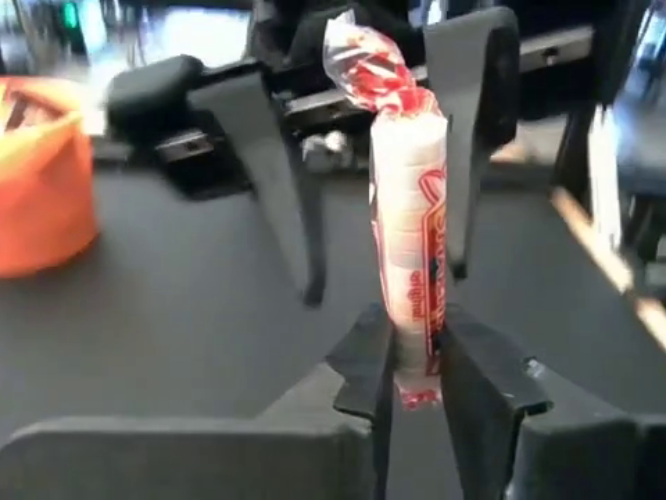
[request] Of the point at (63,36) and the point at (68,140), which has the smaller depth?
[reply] point at (68,140)
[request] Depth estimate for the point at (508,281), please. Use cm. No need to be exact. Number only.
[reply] 39
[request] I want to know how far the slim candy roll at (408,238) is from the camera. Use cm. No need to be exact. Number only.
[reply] 8
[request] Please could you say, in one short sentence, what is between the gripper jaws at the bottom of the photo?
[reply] The lower end of a candy roll in a clear wrapper is between the jaws.
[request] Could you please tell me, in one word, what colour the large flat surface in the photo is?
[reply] Grey
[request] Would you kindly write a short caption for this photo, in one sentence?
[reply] A robot gripper holds up a wrapped roll of candy above a dark surface.
